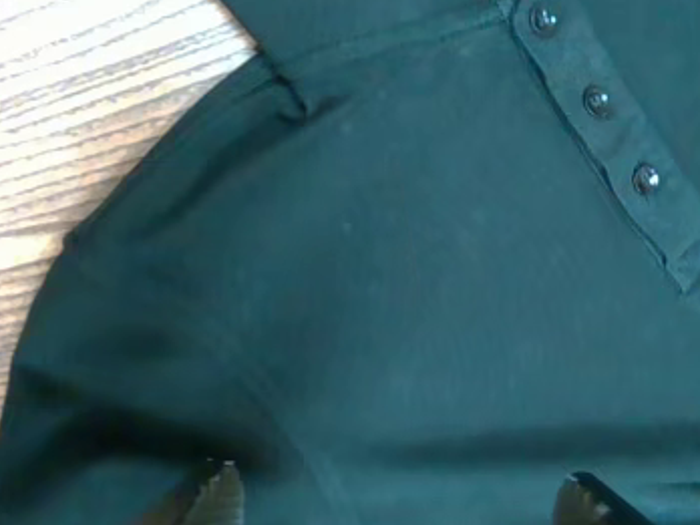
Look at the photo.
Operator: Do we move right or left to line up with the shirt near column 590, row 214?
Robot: right
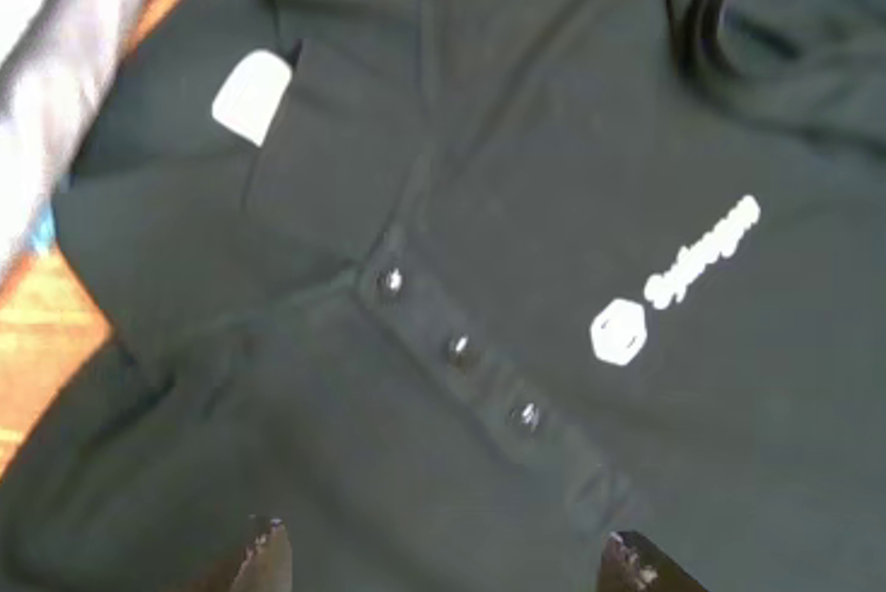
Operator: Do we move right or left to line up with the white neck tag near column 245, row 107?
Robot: left
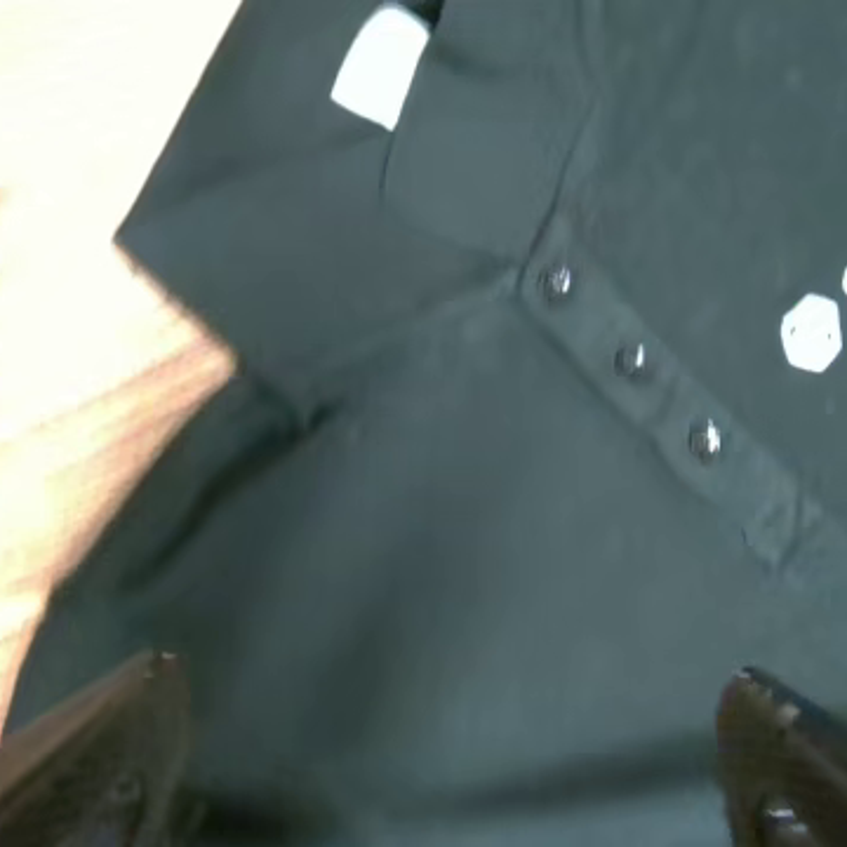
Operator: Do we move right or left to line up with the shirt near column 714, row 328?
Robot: right
